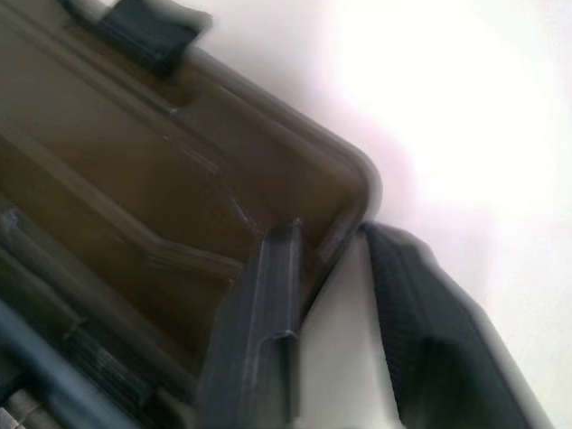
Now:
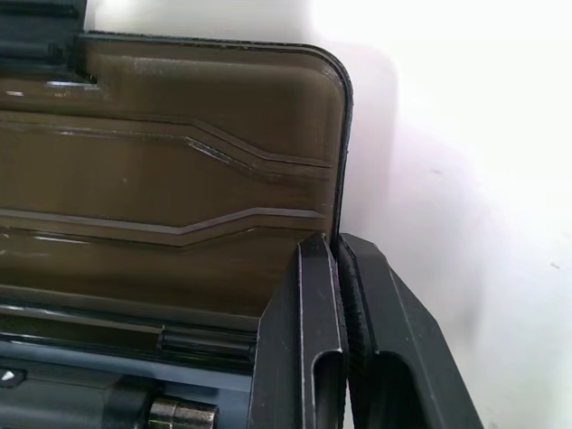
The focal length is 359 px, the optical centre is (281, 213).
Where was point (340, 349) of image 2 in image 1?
on the gripper
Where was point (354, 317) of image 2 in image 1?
on the gripper
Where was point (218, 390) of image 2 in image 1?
moved
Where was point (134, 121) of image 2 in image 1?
moved
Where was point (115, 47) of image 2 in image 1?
moved
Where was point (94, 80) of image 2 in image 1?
moved
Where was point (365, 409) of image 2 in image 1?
on the gripper
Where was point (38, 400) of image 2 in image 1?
out of view
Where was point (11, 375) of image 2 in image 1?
out of view
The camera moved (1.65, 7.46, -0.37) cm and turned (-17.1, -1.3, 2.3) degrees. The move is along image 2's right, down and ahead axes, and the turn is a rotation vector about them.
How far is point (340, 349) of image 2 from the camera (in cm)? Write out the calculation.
Same point in image 1: it moves with the camera, so can't triangulate
Estimated depth ~ 5.9 cm
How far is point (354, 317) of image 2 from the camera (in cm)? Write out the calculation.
Same point in image 1: it moves with the camera, so can't triangulate
Estimated depth ~ 6.6 cm
